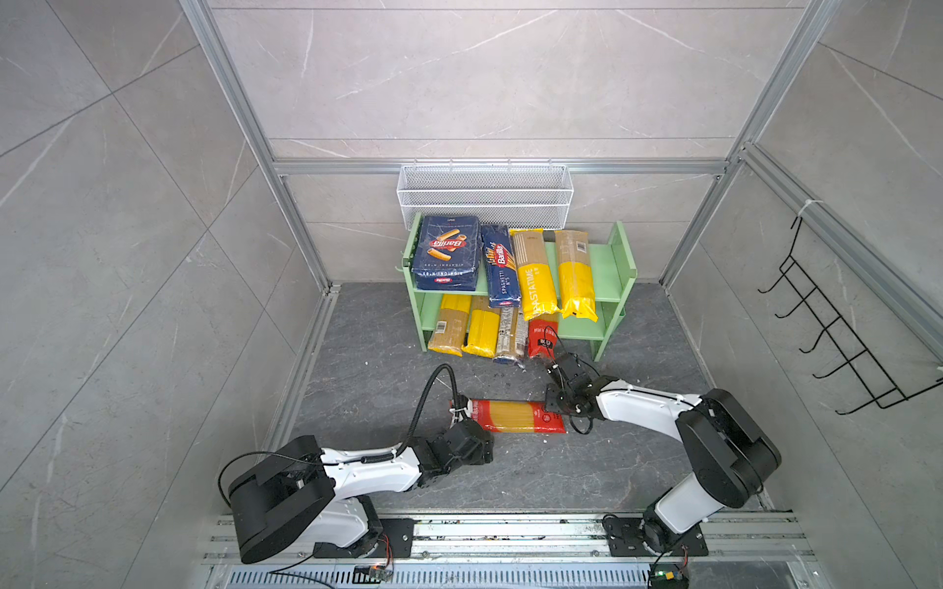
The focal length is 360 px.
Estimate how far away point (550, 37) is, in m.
0.726
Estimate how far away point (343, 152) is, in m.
0.917
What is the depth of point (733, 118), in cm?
85.9
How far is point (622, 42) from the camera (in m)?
0.739
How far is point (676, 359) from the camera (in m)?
1.043
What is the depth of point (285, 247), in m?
1.043
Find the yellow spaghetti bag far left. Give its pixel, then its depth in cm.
(448, 335), 90.2 cm
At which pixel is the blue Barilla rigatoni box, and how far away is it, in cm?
(447, 254), 82.6 cm
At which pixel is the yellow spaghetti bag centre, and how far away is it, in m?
(576, 282), 0.805 m
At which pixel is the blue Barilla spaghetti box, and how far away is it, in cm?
(502, 272), 81.8 cm
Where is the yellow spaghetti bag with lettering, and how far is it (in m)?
(539, 294), 0.778 m
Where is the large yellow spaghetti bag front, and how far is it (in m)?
(483, 325), 0.920 m
